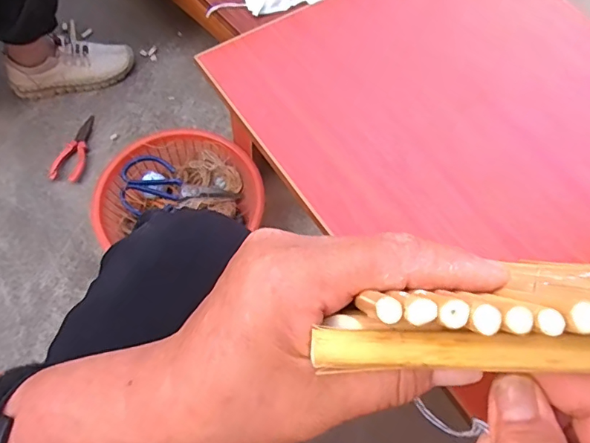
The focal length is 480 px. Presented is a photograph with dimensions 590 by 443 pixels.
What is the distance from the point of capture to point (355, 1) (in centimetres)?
74.5

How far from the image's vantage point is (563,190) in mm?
585

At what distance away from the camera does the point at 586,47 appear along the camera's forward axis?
776 millimetres

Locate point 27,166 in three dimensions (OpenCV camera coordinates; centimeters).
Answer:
(-50.0, -10.4, 88.9)

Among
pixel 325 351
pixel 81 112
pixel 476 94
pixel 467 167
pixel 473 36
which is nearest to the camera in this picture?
pixel 325 351

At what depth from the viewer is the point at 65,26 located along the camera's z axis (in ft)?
3.364

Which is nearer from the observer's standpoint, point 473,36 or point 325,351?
point 325,351

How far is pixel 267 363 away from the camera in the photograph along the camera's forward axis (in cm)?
15.3

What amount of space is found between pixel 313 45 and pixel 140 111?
42.0 cm

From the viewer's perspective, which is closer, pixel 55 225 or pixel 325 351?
pixel 325 351

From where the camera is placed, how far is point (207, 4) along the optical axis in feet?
2.766

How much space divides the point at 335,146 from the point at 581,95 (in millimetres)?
397

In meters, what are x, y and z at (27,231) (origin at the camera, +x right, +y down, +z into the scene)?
(-0.470, 0.018, 0.835)

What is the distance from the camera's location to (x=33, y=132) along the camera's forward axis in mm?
915

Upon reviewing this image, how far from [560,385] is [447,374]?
0.135ft

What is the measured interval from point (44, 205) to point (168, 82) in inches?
13.32

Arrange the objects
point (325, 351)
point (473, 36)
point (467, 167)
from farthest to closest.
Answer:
1. point (473, 36)
2. point (467, 167)
3. point (325, 351)

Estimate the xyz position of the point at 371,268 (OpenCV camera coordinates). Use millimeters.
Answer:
(25, 15, 153)

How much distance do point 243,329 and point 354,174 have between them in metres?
0.498

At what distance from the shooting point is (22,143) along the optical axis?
0.907 metres

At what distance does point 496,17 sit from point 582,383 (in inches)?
30.03

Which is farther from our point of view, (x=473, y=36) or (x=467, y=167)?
(x=473, y=36)

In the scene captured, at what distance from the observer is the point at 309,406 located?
15.5 cm
